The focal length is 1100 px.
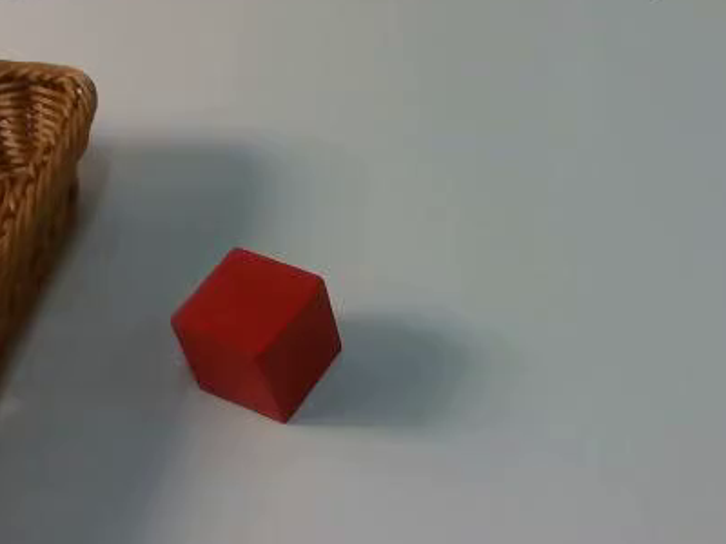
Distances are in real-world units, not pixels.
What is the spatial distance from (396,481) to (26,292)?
21.3 centimetres

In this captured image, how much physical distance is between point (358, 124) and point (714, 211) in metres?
0.205

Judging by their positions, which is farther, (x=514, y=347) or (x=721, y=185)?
(x=721, y=185)

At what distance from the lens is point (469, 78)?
25.47 inches

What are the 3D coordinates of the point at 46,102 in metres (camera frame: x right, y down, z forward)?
(-0.161, -0.086, 0.586)

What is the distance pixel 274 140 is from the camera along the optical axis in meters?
0.634

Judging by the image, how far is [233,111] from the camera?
2.157ft

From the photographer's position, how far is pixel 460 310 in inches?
20.79

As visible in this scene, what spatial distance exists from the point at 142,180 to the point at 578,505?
1.026 feet

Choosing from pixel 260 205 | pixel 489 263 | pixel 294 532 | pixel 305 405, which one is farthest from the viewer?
pixel 260 205

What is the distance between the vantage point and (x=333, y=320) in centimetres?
50.3

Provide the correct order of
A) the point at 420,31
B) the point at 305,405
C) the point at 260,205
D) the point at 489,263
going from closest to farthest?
1. the point at 305,405
2. the point at 489,263
3. the point at 260,205
4. the point at 420,31

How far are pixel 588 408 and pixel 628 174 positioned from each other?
152mm

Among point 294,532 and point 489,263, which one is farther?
point 489,263

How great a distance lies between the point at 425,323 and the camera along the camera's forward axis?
20.68 inches

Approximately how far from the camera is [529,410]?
0.482 m

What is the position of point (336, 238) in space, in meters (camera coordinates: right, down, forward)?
(-0.014, -0.017, 0.574)

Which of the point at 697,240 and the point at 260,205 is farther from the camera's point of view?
the point at 260,205

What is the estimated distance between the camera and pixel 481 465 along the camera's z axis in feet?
1.532

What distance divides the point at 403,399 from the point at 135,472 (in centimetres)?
12.2

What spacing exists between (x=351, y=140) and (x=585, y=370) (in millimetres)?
207

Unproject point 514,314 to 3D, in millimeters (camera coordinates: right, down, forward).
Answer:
(72, 20, 521)

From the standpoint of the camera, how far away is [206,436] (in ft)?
1.642
